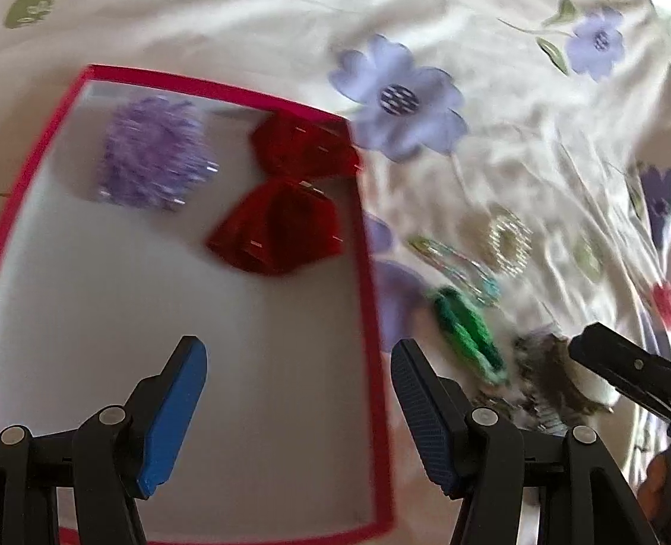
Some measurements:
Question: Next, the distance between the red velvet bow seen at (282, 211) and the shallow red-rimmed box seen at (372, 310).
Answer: roughly 8.0 centimetres

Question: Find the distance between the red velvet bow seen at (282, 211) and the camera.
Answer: roughly 21.8 centimetres

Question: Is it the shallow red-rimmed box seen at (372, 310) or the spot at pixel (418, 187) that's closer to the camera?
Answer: the shallow red-rimmed box seen at (372, 310)

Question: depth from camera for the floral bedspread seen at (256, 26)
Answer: roughly 28.3 centimetres

